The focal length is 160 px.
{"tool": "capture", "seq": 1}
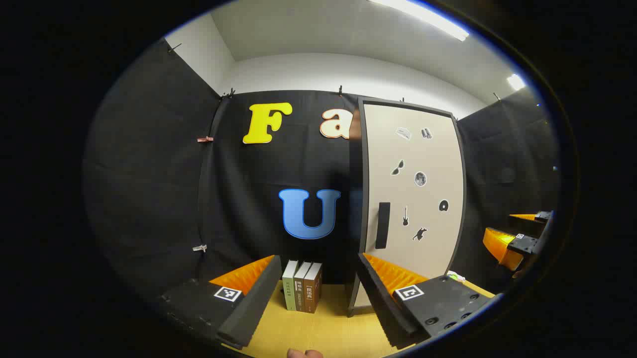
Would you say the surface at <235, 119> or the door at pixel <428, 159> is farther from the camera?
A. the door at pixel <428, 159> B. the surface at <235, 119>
B. the surface at <235, 119>
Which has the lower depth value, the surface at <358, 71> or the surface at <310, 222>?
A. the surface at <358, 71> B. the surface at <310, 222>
B. the surface at <310, 222>
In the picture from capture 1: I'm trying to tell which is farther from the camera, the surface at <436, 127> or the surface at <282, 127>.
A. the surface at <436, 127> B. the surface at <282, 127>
B. the surface at <282, 127>
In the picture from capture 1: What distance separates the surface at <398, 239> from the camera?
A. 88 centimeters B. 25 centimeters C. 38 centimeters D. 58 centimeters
C. 38 centimeters
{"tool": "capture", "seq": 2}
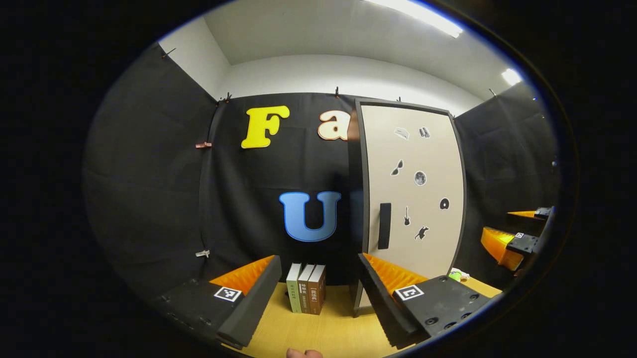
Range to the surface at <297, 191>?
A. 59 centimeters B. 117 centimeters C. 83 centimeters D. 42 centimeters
C. 83 centimeters
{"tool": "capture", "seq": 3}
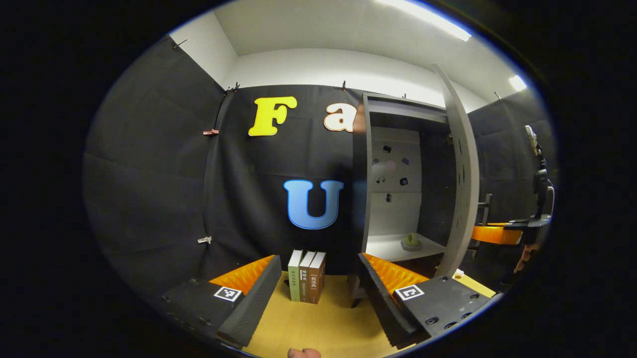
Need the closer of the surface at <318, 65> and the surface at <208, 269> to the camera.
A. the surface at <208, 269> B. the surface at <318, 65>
A. the surface at <208, 269>
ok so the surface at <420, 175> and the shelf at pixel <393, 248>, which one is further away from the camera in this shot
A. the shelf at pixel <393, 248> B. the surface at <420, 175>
B. the surface at <420, 175>
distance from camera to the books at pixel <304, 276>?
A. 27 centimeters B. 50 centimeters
B. 50 centimeters
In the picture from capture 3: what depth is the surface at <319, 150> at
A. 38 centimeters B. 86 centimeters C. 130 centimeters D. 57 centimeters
B. 86 centimeters
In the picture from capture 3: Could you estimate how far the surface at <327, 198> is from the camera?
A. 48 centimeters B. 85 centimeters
B. 85 centimeters
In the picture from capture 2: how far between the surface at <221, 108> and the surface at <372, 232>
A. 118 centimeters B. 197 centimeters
A. 118 centimeters
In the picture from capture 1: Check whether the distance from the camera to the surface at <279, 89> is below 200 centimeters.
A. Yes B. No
A. Yes
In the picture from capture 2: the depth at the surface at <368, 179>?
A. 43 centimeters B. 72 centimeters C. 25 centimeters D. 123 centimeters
A. 43 centimeters
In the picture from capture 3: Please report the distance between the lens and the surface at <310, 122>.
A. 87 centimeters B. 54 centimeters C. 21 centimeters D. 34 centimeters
A. 87 centimeters
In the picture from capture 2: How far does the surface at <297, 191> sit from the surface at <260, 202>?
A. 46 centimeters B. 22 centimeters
B. 22 centimeters
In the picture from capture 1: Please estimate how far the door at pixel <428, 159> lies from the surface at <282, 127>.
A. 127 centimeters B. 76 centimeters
B. 76 centimeters
